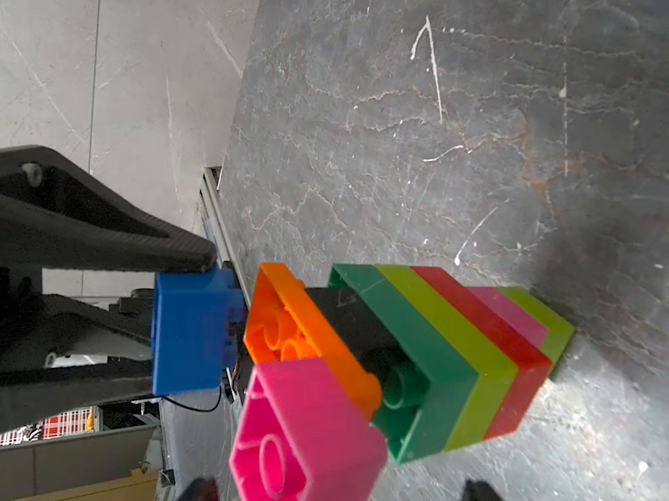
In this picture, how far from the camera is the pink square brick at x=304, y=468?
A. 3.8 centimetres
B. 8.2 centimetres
B
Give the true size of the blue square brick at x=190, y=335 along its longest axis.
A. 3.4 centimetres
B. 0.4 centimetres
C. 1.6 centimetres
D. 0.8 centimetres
A
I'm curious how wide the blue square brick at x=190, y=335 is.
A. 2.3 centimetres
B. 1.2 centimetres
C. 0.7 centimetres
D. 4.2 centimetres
A
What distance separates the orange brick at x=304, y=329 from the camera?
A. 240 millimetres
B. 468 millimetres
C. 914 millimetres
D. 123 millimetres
D
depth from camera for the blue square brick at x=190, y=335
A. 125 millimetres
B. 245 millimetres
A
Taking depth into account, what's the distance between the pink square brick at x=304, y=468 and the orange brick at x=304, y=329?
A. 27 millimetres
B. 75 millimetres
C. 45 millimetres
C
